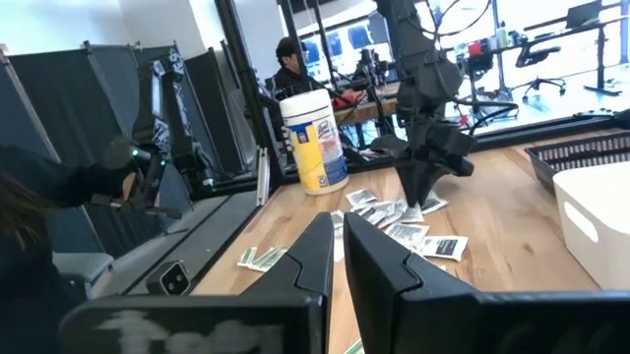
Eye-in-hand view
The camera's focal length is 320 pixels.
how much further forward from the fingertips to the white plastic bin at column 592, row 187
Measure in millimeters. 219 mm from the fingertips.
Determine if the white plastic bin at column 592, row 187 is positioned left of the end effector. no
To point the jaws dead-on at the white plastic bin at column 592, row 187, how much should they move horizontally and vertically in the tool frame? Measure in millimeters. You'd move 289 mm to the right and 77 mm down.
